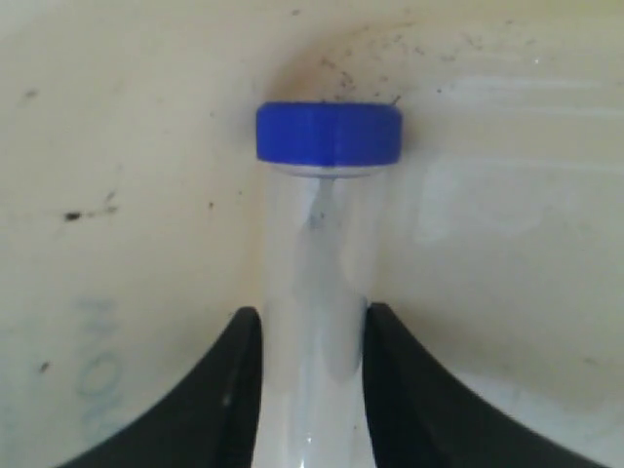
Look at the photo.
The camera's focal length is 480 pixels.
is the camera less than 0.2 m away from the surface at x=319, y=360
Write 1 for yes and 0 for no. 1
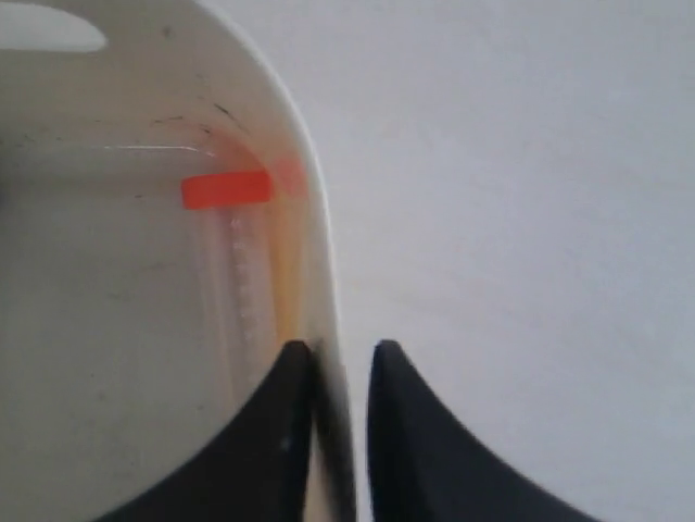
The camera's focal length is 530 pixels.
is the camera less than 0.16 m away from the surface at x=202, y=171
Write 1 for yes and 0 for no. 0
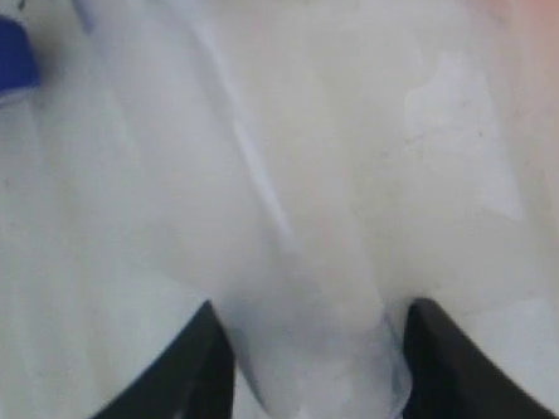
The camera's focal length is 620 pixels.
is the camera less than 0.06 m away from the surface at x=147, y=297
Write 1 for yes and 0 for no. 0
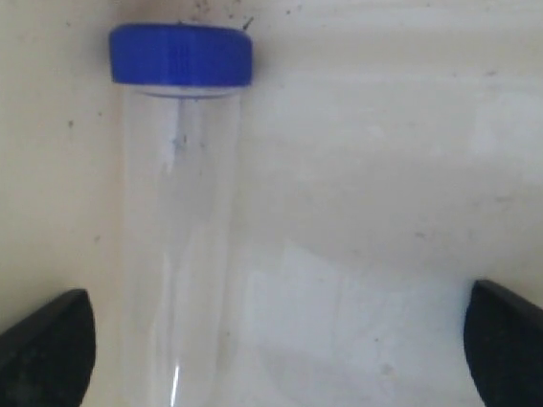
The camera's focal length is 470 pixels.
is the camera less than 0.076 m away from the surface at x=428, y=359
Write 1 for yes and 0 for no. 0
